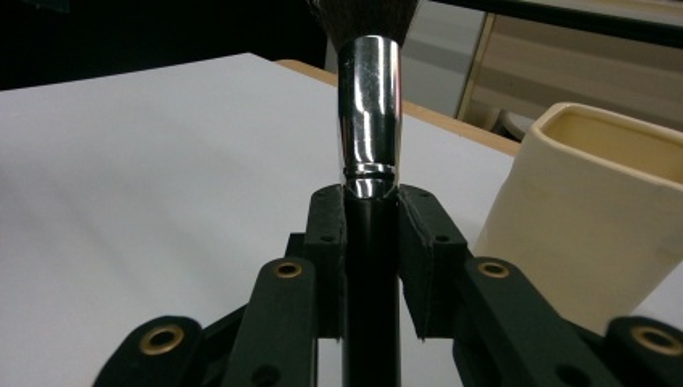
Less than 4cm from the camera: is that where the shiny chrome brush ferrule at pixel (369, 104) is? Answer: No.
Judging from the image, how far is the shiny chrome brush ferrule at pixel (369, 104) from the surface at (398, 192)? Answer: ~2.4cm.
how far away is the surface at (221, 215) from the camera in this shot Answer: ~26.1cm.
What is the distance between the surface at (221, 215) and the surface at (609, 168), measured point to point? Answer: ~23.4cm.
Is it the surface at (194, 21) or the surface at (168, 107) that's farther from the camera? Answer: The surface at (194, 21).
